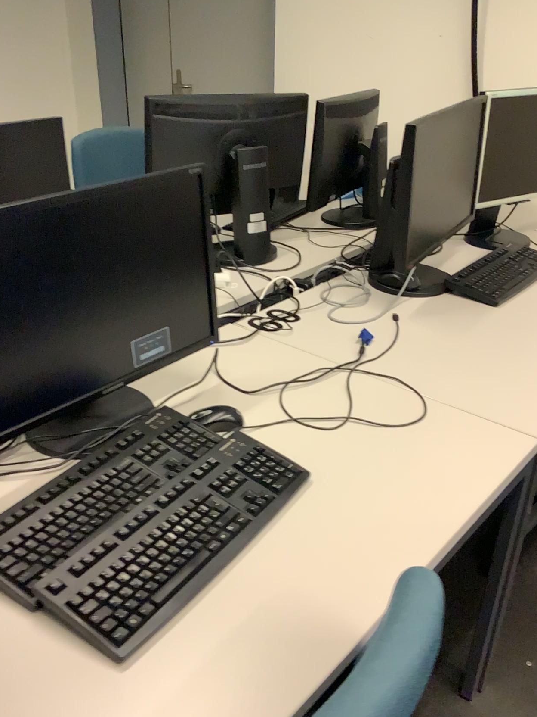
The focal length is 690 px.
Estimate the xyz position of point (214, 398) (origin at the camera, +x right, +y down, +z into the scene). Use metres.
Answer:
(-0.11, 0.08, 1.41)

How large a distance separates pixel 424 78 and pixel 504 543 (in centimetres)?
211

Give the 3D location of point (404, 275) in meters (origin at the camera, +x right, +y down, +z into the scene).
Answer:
(0.37, -0.22, 1.88)

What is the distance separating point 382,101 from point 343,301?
4.85 feet

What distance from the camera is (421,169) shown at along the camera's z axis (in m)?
1.71

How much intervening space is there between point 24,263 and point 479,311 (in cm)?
121

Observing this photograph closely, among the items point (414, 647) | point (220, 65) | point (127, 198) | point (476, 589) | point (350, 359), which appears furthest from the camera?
point (220, 65)

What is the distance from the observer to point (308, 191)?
2346 millimetres

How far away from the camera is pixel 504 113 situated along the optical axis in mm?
2152

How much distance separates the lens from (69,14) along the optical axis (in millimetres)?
4188

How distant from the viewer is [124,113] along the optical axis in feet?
14.4

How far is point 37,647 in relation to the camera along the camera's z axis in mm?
864

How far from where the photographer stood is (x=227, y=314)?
1.84 metres

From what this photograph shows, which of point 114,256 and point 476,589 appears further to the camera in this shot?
point 476,589

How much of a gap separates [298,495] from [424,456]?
26 centimetres

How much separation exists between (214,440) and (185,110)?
3.83 ft

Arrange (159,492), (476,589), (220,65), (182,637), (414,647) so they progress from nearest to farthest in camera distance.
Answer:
(414,647) → (182,637) → (159,492) → (476,589) → (220,65)

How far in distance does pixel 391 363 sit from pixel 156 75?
125 inches

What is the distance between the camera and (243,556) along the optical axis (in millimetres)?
1014

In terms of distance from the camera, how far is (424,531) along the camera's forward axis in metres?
1.08

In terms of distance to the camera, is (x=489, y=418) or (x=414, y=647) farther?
(x=489, y=418)

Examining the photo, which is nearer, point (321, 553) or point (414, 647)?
point (414, 647)

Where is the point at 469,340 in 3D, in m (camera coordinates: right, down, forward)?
(0.49, -0.04, 1.68)
